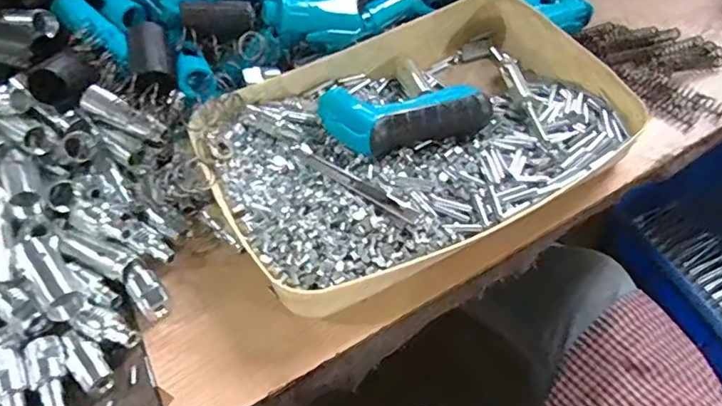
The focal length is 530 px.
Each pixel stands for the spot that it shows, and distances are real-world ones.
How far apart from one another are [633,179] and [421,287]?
204mm

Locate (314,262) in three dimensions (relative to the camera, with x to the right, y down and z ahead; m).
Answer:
(-0.030, 0.039, 0.358)

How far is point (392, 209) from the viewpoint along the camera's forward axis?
37.3cm

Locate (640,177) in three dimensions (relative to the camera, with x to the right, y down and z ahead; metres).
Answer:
(0.235, -0.021, 0.435)

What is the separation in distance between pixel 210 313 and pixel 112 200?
0.426ft

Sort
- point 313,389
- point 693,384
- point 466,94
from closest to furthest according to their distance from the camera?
point 313,389, point 466,94, point 693,384

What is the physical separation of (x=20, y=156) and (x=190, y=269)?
6.82 inches

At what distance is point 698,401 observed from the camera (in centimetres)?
45.5

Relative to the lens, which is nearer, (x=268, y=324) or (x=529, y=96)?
(x=268, y=324)

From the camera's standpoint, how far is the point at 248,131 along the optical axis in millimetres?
458

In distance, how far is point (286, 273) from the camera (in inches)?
14.03

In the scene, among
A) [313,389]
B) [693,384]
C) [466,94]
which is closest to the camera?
[313,389]

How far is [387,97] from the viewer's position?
50.2 centimetres

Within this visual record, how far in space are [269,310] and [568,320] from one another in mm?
302

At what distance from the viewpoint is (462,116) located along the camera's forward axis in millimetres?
415

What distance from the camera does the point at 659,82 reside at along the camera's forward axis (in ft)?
1.61

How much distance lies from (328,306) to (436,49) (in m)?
0.31

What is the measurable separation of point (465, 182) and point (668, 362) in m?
0.27

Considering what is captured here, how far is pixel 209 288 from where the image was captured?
40.4 cm

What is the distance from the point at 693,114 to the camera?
46.8 centimetres

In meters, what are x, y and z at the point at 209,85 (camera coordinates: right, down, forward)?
(-0.125, -0.098, 0.452)

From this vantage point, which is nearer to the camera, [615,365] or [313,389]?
[313,389]

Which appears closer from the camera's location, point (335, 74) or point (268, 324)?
point (268, 324)
